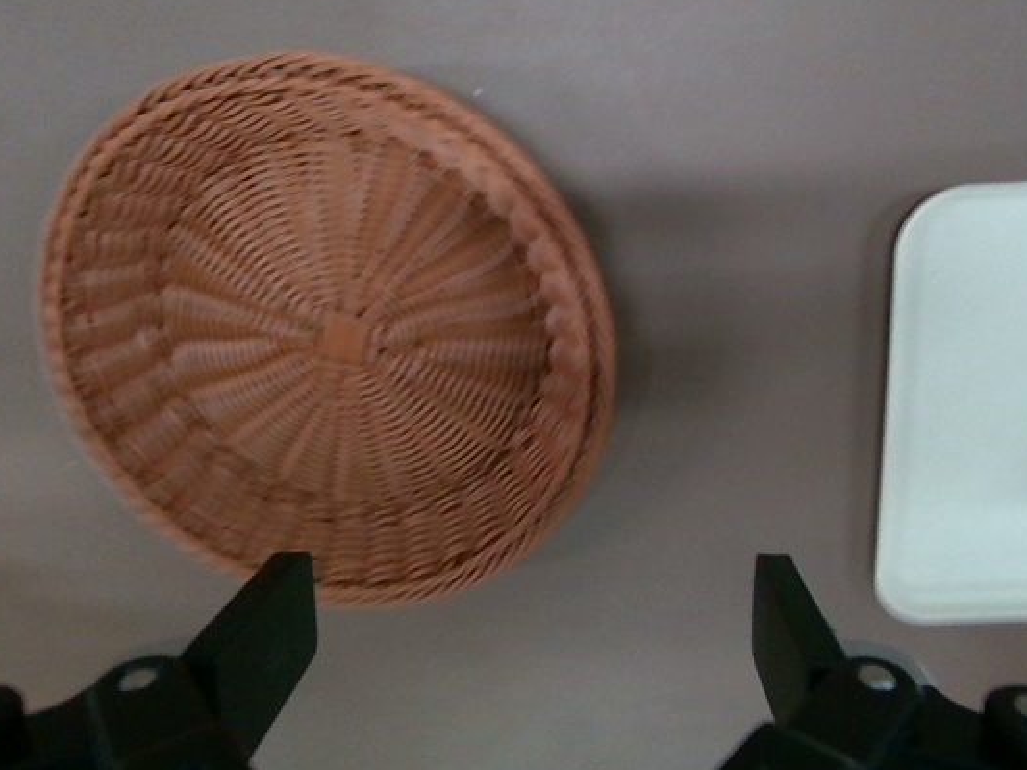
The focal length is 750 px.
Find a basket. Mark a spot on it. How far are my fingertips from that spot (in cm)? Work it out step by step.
Where the fingertips would meet: pixel (540, 563), depth ≈ 16.3 cm
Basket: pixel (320, 324), depth ≈ 41.0 cm
Ahead = object depth − fingertip depth = 41.0 − 16.3 = 24.7 cm
Right of the fingertips ≈ -13.9 cm
Down from the fingertips ≈ -5.2 cm
Distance = √(ahead² + right² + down²) = √(24.7² + (-13.9)² + (-5.2)²) = 28.8 cm
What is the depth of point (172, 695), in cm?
10.0
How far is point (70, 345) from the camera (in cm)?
37.9
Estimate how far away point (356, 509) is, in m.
0.45
